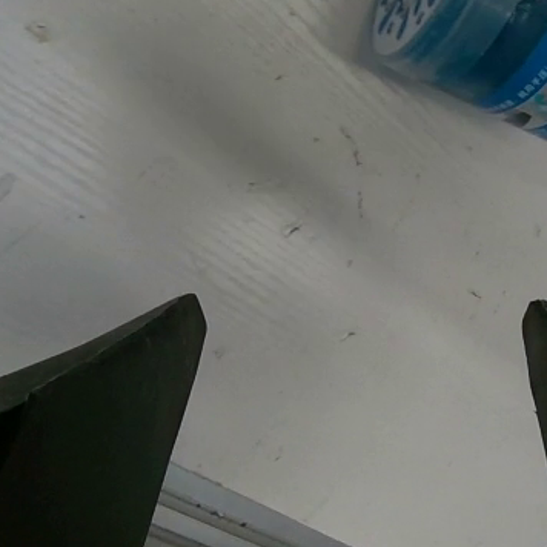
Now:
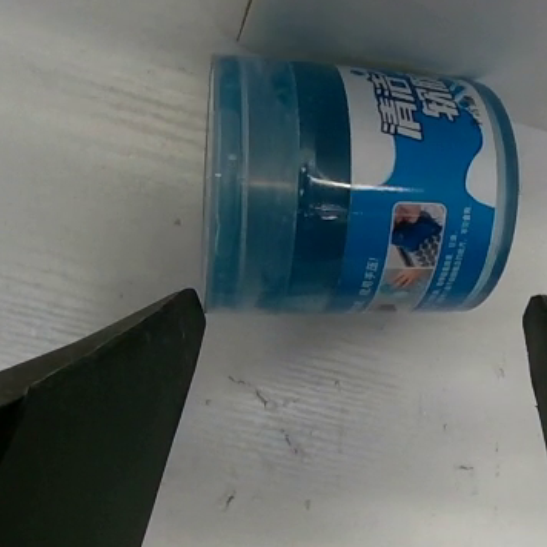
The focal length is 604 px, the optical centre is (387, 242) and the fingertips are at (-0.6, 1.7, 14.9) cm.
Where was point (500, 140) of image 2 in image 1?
out of view
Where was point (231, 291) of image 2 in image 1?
[428, 49]
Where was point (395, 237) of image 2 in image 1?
out of view
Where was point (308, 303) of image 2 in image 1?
[464, 89]
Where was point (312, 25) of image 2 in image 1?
out of view
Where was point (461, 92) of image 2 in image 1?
out of view
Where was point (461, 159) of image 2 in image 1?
out of view
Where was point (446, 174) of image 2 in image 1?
out of view
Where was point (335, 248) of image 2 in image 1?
[522, 49]
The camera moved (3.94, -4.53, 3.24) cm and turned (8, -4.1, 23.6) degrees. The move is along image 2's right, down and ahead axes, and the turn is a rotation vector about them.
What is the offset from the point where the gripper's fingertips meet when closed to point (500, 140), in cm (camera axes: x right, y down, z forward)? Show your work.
Match in image 1: out of view, so can't triangulate
Estimated depth ≈ 13.9 cm
Right of the camera = (x − centre x) × depth ÷ focal length = (500 − 387) × 13.9 ÷ 604 = 2.6 cm
Down from the camera = (y − centre y) × depth ÷ focal length = (140 − 242) × 13.9 ÷ 604 = -2.3 cm
Offset = (right, down, depth) − fingertips = (2.6, -2.3, 13.9) − (-0.6, 1.7, 14.9) = (3.2, -4.0, -1.0) cm
Between the fingers? no
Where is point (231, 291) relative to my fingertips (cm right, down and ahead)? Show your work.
Match in image 1: (428, 49)
Lens distortion: small
Corrected for the turn = (428, 49) rotated by (-8, 4.1, -23.6) degrees = (407, 127)
Shift in x = 407 − 231 = 176 px
Pixels from centre = 407 − 387 = 20 px
Depth = (focal length × move right − pixels from centre × move ahead) ÷ shift = (604 × 3.94 − 20 × 3.24) ÷ 176 = (2379.76 − 64.8) ÷ 176 = 2314.96 ÷ 176 = 13.2 cm
Right of the camera = (x − centre x) × depth ÷ focal length = (231 − 387) × 13.2 ÷ 604 = -3.4 cm
Down from the camera = (y − centre y) × depth ÷ focal length = (291 − 242) × 13.2 ÷ 604 = 1.1 cm
Offset = (right, down, depth) − fingertips = (-3.4, 1.1, 13.2) − (-0.6, 1.7, 14.9) = (-2.8, -0.6, -1.7) cm
Between the fingers? maybe
